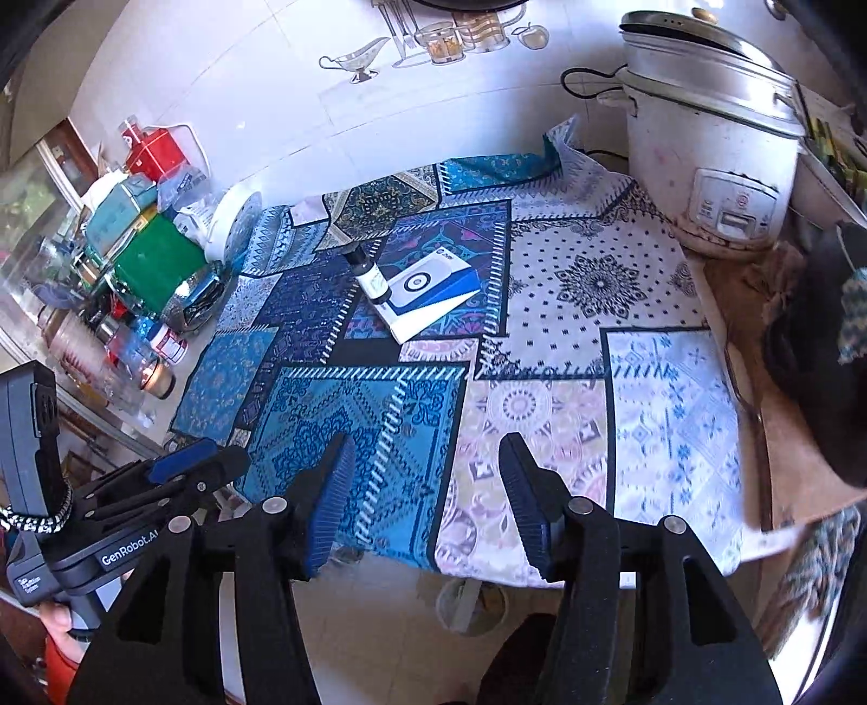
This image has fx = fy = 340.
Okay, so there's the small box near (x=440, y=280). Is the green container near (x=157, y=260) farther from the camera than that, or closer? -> farther
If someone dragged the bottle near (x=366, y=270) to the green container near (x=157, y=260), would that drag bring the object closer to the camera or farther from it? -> farther
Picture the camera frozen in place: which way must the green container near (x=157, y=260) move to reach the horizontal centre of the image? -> right
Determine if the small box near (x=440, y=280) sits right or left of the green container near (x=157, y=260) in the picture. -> right
